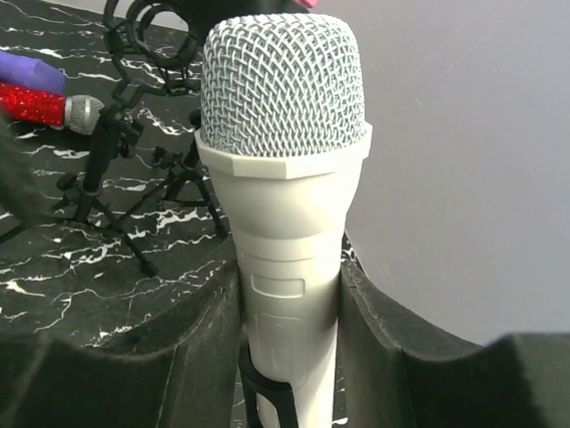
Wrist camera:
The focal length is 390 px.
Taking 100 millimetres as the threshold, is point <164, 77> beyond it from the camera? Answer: yep
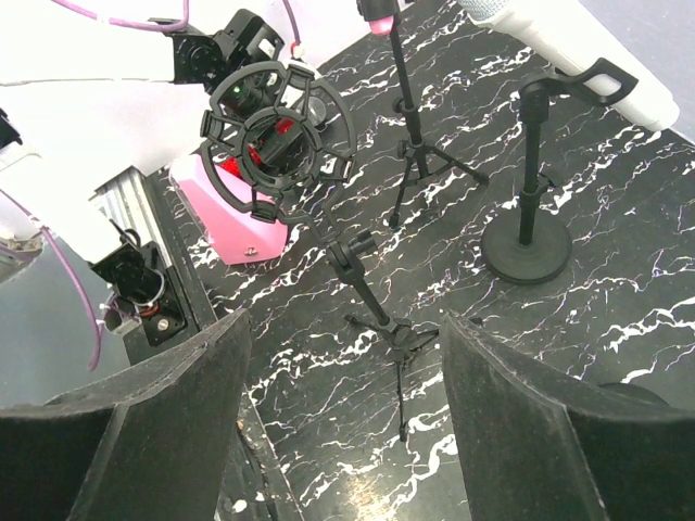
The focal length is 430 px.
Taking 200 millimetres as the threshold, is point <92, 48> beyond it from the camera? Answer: yep
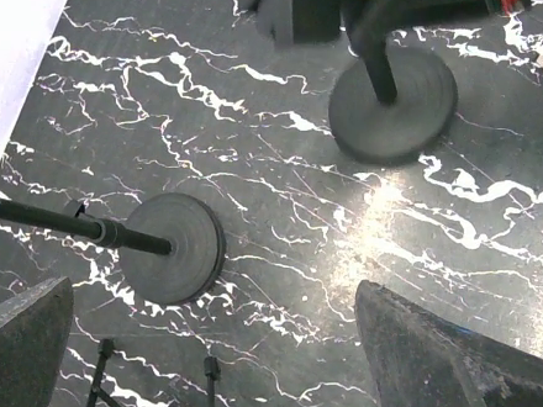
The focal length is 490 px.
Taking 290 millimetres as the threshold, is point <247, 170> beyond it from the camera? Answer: yep
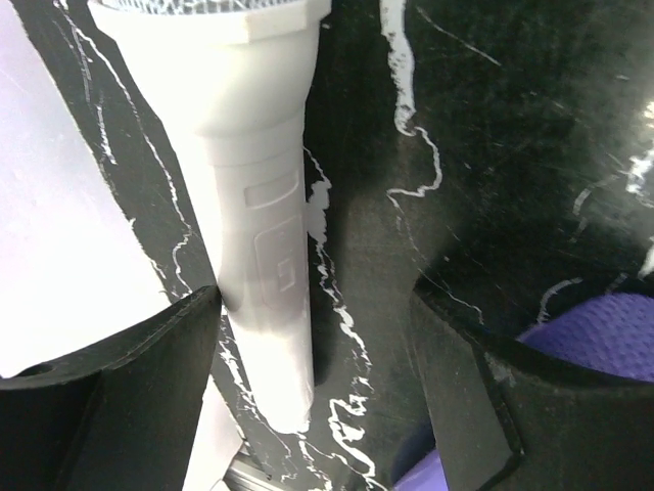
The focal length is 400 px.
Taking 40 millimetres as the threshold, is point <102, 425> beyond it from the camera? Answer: yep
